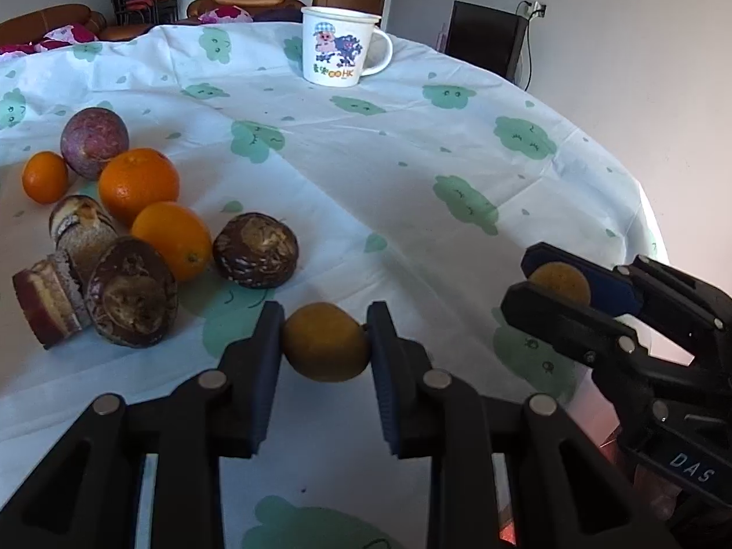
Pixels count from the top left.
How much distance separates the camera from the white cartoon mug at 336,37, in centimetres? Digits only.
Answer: 38.2
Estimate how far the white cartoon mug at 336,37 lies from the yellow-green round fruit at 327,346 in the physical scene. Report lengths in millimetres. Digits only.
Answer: 382
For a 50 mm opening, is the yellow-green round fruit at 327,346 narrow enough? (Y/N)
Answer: Y
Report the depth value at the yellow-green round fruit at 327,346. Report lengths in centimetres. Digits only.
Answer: 10.1
